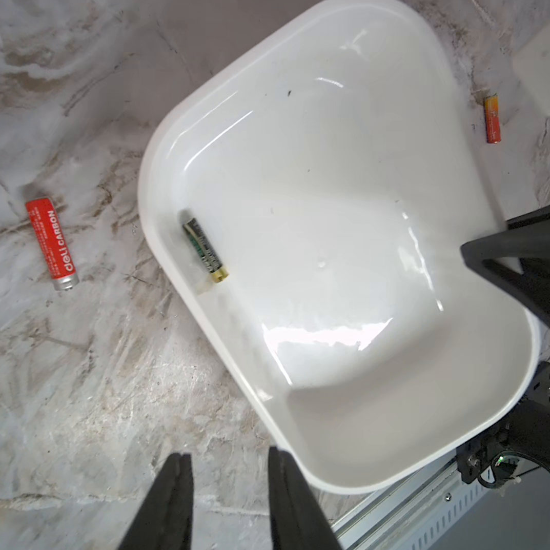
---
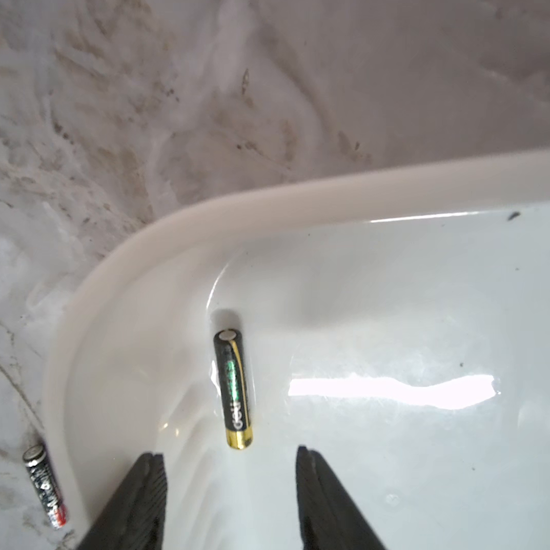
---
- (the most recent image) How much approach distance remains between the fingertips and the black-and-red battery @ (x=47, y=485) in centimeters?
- roughly 5 cm
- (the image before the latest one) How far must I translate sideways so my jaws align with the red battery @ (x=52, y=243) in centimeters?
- left 10 cm
